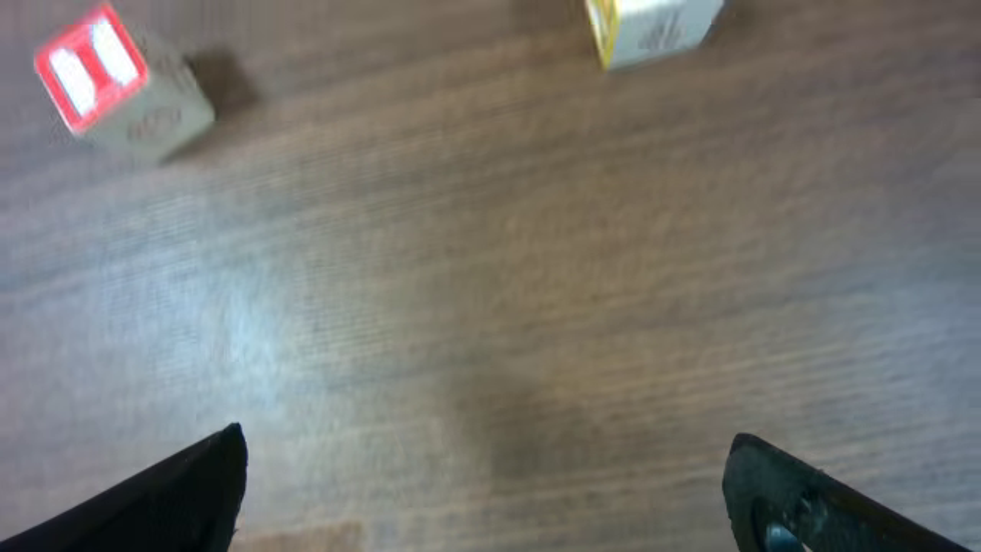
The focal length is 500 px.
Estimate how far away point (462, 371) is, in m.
0.154
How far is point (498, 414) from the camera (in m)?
0.152
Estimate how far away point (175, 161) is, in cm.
17.4
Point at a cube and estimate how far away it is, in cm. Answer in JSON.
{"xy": [131, 101], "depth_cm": 14.6}
